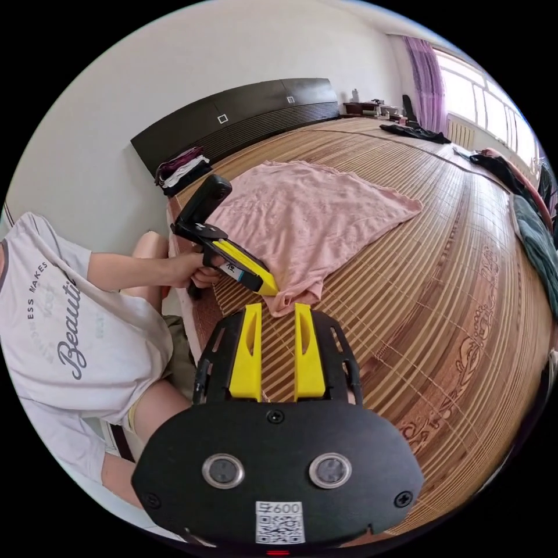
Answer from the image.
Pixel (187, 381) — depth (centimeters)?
46.8 centimeters

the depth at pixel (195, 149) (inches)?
30.0 inches

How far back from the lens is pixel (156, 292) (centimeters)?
55.9 centimeters

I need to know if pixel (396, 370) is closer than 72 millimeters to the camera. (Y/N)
N

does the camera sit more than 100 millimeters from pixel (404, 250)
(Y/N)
Y

